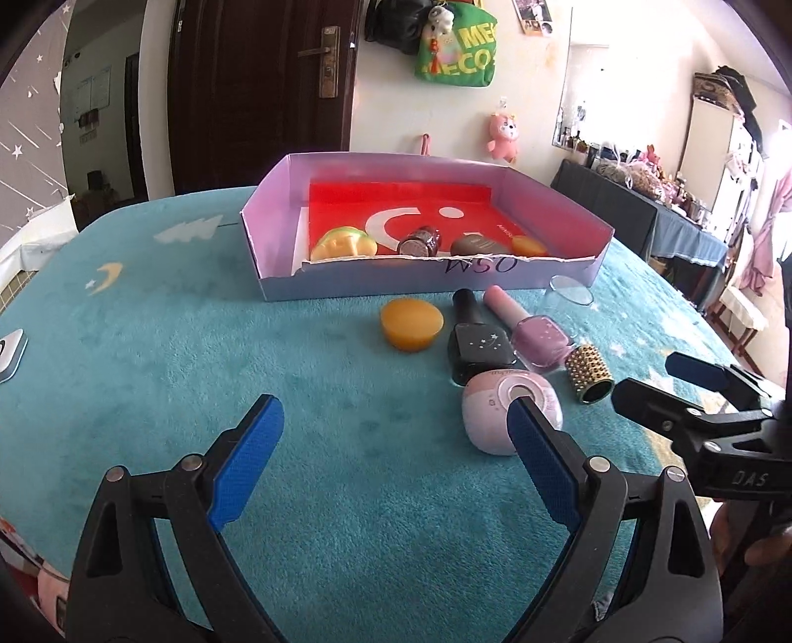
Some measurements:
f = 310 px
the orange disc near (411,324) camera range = 17.5 cm.
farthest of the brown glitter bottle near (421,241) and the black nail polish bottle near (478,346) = The brown glitter bottle.
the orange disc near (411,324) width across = 3.7 cm.
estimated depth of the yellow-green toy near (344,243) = 20.1 cm.
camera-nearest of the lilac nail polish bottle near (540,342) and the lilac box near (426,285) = The lilac nail polish bottle.
